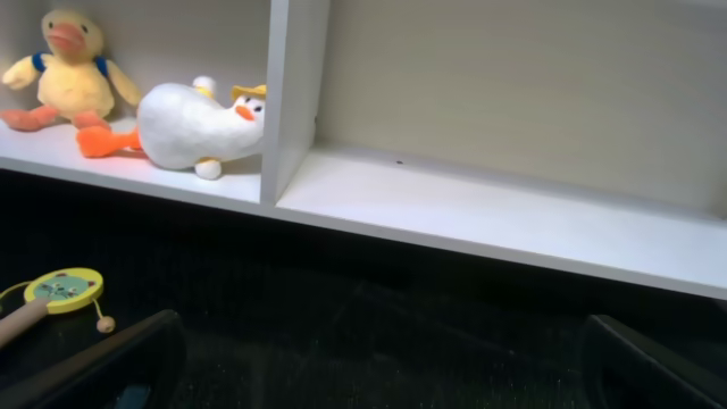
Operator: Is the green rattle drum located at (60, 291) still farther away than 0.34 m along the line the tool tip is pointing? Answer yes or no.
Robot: No.
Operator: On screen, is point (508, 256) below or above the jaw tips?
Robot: Above.
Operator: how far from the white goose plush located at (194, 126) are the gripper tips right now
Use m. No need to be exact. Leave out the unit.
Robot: 0.27
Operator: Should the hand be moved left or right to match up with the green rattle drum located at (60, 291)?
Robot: left
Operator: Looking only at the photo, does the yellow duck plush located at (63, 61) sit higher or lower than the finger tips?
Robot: Higher.
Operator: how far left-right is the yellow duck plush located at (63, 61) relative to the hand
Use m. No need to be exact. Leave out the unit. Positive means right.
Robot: -0.31
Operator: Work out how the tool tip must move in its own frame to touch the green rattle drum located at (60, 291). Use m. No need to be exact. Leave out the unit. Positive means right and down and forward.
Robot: [-0.24, 0.12, 0.15]
